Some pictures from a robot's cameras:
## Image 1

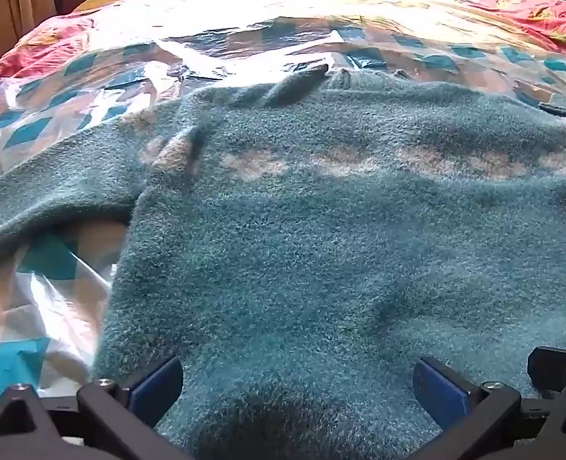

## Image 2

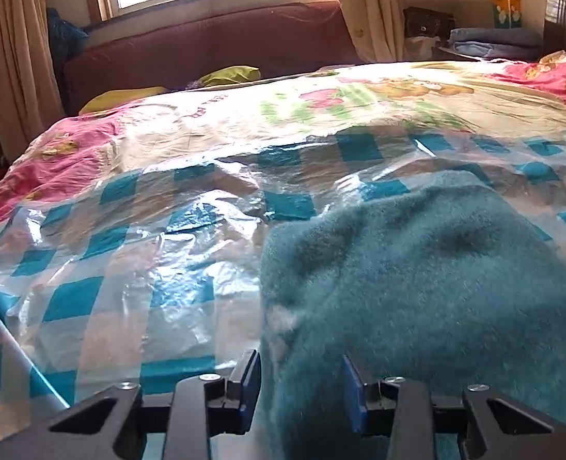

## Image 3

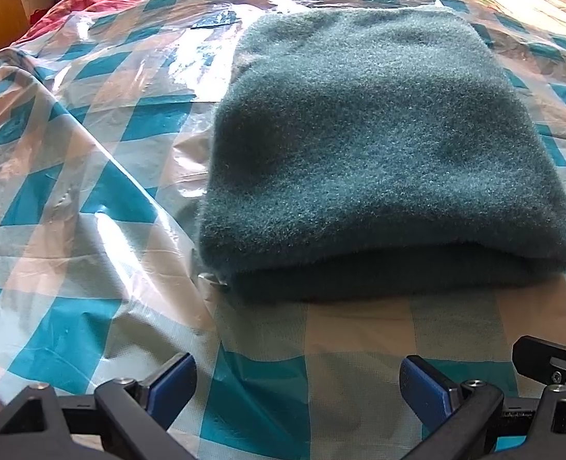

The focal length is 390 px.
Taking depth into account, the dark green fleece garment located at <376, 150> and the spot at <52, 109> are 30.8cm apart.
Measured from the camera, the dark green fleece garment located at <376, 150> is 19.4cm away.
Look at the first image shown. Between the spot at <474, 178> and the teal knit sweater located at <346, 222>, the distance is 13.4cm.
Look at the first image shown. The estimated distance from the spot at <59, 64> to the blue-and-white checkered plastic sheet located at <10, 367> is 70.4cm.
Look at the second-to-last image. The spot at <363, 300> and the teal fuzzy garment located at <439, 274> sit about 5.2cm from each other.
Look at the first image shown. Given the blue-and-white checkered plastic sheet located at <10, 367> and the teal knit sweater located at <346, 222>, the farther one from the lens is the teal knit sweater.
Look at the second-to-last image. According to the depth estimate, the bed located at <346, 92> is 84.5cm from the camera.
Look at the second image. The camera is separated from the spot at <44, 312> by 29.9cm.
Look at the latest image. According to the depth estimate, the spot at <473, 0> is 50.1cm from the camera.
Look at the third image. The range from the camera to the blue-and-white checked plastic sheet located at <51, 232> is 22.9cm.
